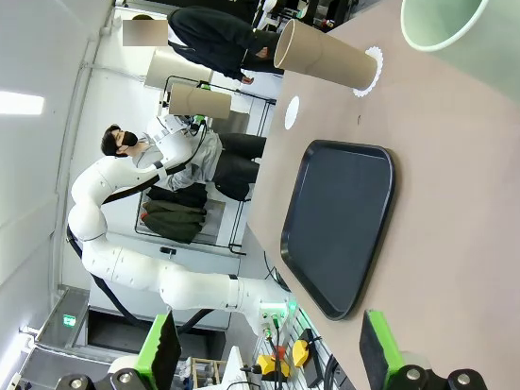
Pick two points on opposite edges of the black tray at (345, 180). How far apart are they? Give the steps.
Physical size ≈ 26.4 cm
Opposite edges: (313, 299), (356, 144)
Apparent size = √((356 - 313)² + (299 - 144)²) = 161 px
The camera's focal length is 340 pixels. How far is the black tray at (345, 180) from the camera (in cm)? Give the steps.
Distance = focal length × physical size / apparent size = 340 × 26.4 / 161 = 55.8 cm
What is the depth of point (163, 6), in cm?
353.2
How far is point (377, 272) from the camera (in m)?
0.432
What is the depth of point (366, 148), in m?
0.489
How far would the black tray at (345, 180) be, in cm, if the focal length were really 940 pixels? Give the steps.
Distance = focal length × physical size / apparent size = 940 × 26.4 / 161 = 154.1 cm
